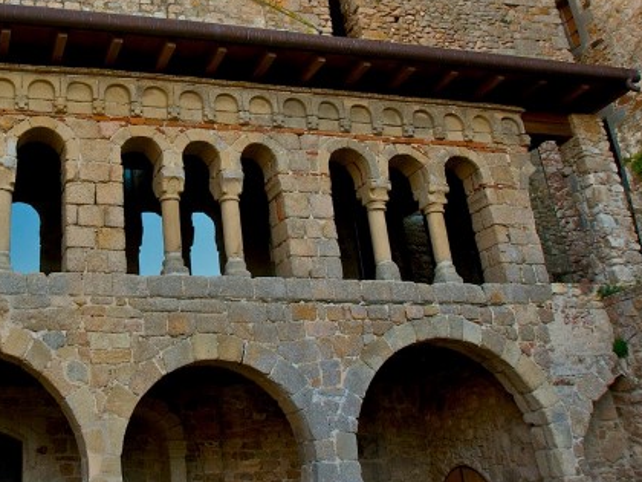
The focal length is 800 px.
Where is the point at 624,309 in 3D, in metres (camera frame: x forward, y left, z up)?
(10.74, -3.43, -0.74)

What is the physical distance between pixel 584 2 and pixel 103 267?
43.2 feet

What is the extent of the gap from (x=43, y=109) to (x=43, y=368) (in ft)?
9.41

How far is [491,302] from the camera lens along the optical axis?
10.2 meters

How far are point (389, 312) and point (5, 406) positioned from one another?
15.6ft

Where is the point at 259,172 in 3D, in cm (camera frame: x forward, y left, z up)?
(1044, 84, 90)

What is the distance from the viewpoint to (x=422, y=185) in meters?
10.6

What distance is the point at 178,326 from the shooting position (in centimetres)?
842

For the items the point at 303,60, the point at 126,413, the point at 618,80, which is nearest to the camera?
the point at 126,413

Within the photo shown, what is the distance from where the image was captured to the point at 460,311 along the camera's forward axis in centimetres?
1000

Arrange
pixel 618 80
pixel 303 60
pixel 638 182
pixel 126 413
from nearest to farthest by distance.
pixel 126 413
pixel 303 60
pixel 618 80
pixel 638 182

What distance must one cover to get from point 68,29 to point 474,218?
5726 millimetres

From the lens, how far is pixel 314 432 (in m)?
8.80

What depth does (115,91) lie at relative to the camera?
29.3 ft

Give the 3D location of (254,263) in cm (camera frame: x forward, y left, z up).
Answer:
(1127, 98, -30)

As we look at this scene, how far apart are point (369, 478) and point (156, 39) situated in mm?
6901

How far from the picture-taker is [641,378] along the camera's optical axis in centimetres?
1064

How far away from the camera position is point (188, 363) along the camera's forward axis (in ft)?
27.3

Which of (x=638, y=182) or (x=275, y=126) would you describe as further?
(x=638, y=182)

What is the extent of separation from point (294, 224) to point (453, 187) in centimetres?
346

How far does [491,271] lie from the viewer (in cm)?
1072

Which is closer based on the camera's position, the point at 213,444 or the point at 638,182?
the point at 213,444
